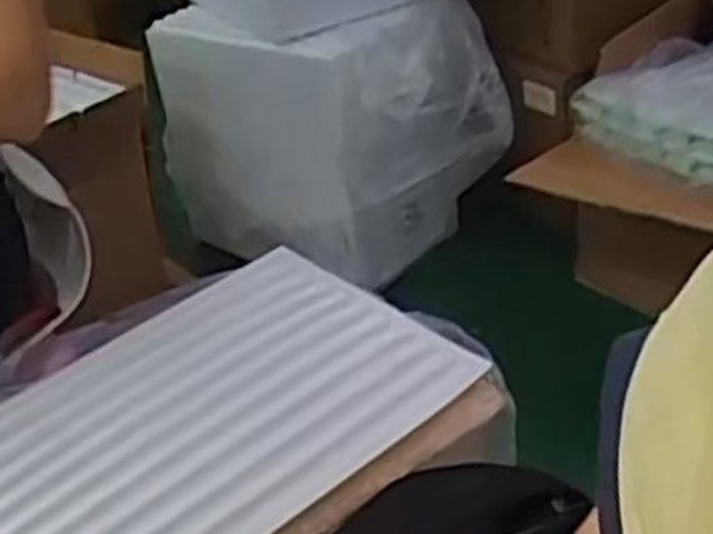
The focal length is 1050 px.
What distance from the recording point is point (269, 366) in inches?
40.35

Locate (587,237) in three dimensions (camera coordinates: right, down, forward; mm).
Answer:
(393, -50, 1779)

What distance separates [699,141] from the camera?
5.021 ft

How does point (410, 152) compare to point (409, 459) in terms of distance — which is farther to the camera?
point (410, 152)

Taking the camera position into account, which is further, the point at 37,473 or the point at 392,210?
the point at 392,210

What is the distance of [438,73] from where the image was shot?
5.798 feet

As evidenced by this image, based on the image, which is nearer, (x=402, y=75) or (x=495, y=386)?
(x=495, y=386)

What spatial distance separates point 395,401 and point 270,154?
95.3cm

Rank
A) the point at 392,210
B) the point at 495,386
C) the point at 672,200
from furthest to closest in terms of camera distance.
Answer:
1. the point at 392,210
2. the point at 672,200
3. the point at 495,386

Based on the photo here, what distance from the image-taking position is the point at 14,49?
1.024 m

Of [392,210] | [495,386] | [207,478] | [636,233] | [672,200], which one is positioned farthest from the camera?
[392,210]

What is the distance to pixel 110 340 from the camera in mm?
1110

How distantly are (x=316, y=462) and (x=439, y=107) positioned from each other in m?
0.977

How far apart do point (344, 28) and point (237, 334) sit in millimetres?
945

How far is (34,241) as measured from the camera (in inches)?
50.23

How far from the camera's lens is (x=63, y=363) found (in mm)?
1089

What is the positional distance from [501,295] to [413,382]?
43.43 inches

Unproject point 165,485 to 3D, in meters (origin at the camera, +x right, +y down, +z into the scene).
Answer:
(-0.166, 0.190, 0.906)

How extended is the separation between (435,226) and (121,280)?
0.614 meters

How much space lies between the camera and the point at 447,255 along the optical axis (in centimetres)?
204.9

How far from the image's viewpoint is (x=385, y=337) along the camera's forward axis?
105.6 cm

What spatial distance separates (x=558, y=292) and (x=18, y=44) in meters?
1.314

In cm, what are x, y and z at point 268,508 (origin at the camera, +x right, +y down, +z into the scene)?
(-7.4, 20.3, 87.5)
